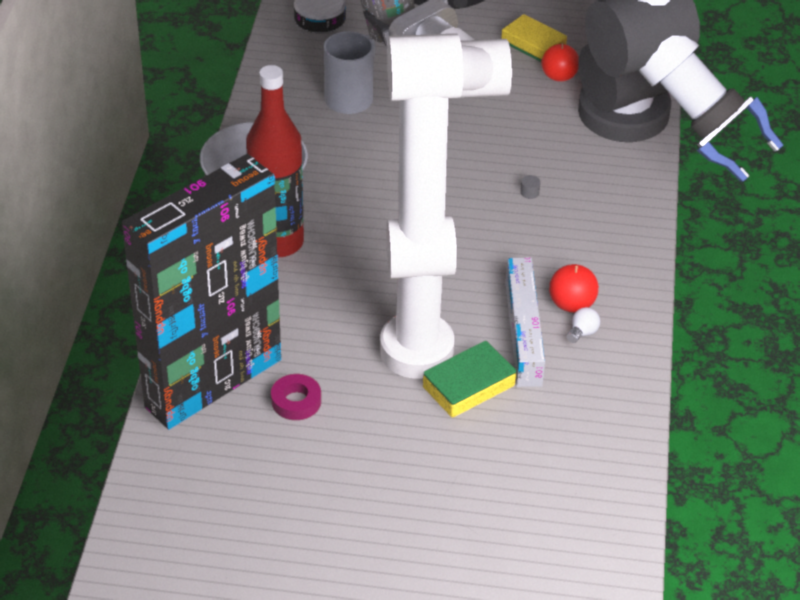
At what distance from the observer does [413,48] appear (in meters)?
2.070

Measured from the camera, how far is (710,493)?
3.090m

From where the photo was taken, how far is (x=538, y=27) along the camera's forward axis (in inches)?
113.83

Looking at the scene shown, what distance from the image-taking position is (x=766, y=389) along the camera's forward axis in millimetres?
3266

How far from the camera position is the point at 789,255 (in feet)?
11.553

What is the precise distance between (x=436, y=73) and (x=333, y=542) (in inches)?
22.96

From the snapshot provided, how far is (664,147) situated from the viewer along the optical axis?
2723 mm

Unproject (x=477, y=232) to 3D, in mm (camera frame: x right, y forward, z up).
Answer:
(112, 2579, 98)

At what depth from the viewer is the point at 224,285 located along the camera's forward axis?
2.213 metres

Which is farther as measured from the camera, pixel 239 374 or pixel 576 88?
pixel 576 88

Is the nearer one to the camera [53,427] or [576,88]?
[576,88]

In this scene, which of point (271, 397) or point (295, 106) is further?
point (295, 106)

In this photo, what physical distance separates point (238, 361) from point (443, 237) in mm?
322

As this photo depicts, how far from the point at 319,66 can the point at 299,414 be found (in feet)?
2.462

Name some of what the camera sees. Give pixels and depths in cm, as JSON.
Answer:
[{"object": "sponge", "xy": [469, 378], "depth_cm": 233.4}, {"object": "bottle", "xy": [280, 158], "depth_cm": 240.5}]

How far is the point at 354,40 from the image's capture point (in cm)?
275.5

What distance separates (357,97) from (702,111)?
1.866 feet

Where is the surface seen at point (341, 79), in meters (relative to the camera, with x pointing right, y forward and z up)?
(-0.089, 2.720, 0.336)
